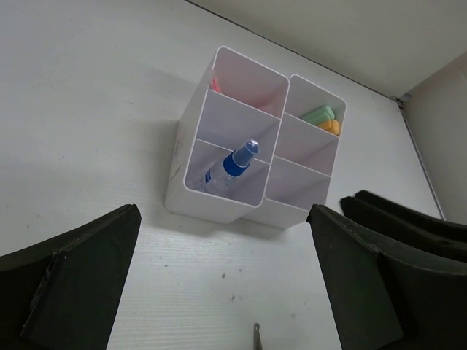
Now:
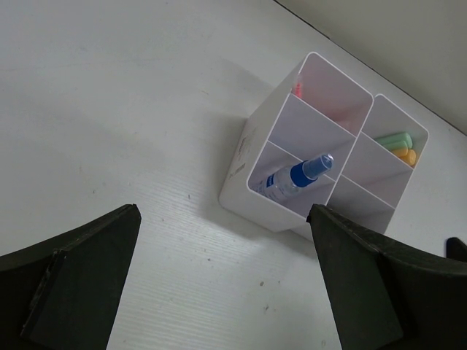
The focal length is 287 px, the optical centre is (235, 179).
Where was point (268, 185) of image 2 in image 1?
[207, 181]
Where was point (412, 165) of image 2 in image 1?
[338, 134]
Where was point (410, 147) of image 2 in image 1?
[333, 118]
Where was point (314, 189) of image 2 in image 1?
[253, 176]
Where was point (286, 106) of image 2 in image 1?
[208, 102]
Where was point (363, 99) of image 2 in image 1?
[280, 82]
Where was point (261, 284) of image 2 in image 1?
[223, 276]
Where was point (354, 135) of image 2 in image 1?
[278, 117]
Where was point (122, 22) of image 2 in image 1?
[23, 46]
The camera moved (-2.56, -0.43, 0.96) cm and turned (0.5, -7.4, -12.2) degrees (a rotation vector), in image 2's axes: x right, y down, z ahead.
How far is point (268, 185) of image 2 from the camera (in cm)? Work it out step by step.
Match in image 1: (207, 181)
Lens distortion: small
Without the rotation = (207, 181) rotated by (-0.5, 7.4, 12.2) degrees = (244, 181)
Parallax in x = 244 - 268 = -24 px
Pixels from centre = 244 - 235 = 9 px
Depth = (focal length × move right - pixels from centre × move ahead) / parallax = (287 × (-2.56) - 9 × 0.96) / (-24) = (-734.72 - 8.64) / (-24) = -743.36 / (-24) = 31.0 cm
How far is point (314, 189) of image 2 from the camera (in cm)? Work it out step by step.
Match in image 1: (253, 176)
Lens distortion: small
Without the rotation = (253, 176) rotated by (-0.5, 7.4, 12.2) degrees = (290, 186)
Parallax in x = 290 - 314 = -24 px
Pixels from centre = 290 - 235 = 55 px
Depth = (focal length × move right - pixels from centre × move ahead) / parallax = (287 × (-2.56) - 55 × 0.96) / (-24) = (-734.72 - 52.8) / (-24) = -787.52 / (-24) = 32.8 cm
